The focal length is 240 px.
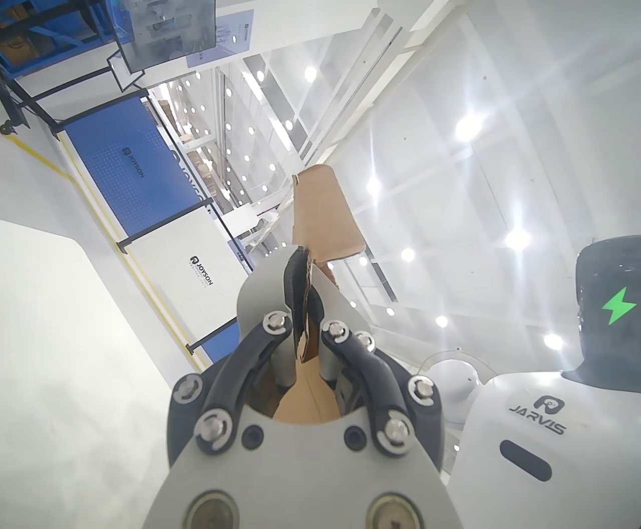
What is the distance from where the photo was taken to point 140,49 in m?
1.78

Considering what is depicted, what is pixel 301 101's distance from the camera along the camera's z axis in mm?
4773

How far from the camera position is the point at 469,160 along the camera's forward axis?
3.44 meters

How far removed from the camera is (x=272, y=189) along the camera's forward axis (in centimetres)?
707.8

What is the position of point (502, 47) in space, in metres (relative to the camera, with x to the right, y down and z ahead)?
(2.217, -2.502, 2.426)

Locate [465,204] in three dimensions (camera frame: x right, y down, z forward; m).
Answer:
(2.614, -1.052, 3.851)

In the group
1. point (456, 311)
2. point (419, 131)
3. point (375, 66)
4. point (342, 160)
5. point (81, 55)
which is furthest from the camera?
point (342, 160)

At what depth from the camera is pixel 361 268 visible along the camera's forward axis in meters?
6.46

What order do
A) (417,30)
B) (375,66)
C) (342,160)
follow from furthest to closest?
1. (342,160)
2. (375,66)
3. (417,30)

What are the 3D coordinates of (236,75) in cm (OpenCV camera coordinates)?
(-150.1, -413.6, 495.4)

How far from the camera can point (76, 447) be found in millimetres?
254

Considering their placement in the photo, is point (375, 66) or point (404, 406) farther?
point (375, 66)

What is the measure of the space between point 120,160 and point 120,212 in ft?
2.04

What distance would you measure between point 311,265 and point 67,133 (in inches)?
156.63

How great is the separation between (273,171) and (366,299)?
4.47 metres

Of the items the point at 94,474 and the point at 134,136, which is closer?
the point at 94,474

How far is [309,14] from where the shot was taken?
8.536ft

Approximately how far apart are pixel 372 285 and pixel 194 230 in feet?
15.91

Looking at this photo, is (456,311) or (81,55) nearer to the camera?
(81,55)

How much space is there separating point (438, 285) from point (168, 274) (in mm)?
4968

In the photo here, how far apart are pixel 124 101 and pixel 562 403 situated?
4.11 m

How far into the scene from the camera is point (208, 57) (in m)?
2.68

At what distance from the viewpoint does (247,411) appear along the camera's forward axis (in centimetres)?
6.4
